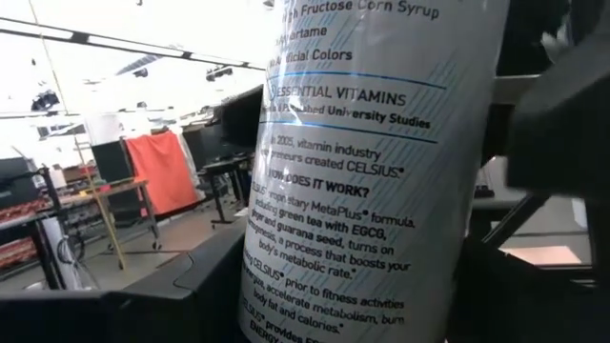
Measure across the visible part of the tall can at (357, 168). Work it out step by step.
Physical size ≈ 4.9 cm
Opposite edges: (256, 155), (474, 183)
Apparent size = √((474 − 256)² + (183 − 155)²) = 220 px
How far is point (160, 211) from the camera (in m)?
4.901
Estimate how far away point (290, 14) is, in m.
0.069
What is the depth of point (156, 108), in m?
4.962
